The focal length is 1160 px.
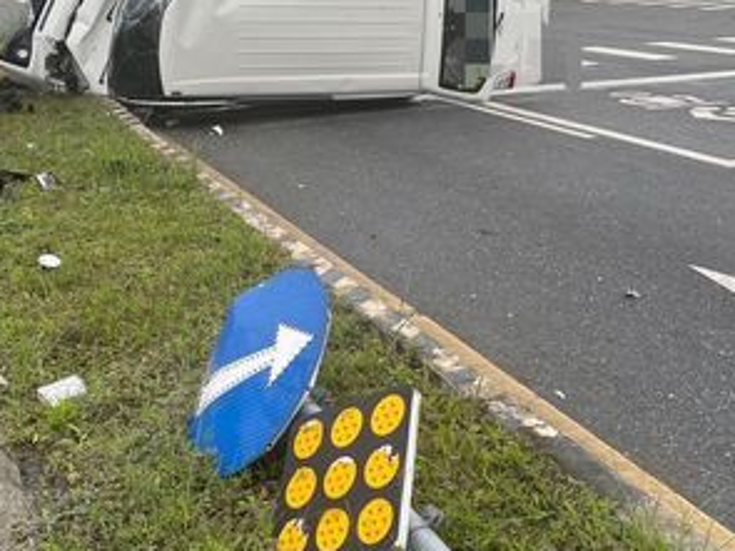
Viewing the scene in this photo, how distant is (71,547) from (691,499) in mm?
2002

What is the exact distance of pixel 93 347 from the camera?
4992 millimetres

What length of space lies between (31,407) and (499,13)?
9124 millimetres

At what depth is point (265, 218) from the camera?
302 inches

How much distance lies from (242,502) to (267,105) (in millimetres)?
9664

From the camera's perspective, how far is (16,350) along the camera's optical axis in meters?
4.93

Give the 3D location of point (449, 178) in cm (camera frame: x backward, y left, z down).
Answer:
(-911, -63, -75)

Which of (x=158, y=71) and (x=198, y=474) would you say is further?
(x=158, y=71)

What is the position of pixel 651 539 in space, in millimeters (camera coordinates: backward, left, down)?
(-3304, -788, 740)

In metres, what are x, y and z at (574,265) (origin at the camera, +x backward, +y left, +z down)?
(-6.62, -1.14, -0.05)

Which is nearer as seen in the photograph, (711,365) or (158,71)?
(711,365)

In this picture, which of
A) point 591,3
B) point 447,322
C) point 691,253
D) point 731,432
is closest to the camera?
point 731,432

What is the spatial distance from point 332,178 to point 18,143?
9.52ft

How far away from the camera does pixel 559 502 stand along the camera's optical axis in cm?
360

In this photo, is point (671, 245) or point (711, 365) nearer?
point (711, 365)

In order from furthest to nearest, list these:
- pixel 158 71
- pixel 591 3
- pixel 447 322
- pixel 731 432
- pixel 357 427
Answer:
pixel 591 3 → pixel 158 71 → pixel 447 322 → pixel 731 432 → pixel 357 427

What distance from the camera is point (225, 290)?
5.67 m

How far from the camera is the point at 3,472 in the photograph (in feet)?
12.7

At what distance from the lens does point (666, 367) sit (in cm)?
504

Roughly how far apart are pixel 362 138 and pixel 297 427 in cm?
748

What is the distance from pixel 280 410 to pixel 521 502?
800 millimetres

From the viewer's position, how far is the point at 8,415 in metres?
4.30

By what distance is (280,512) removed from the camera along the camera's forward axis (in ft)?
11.3
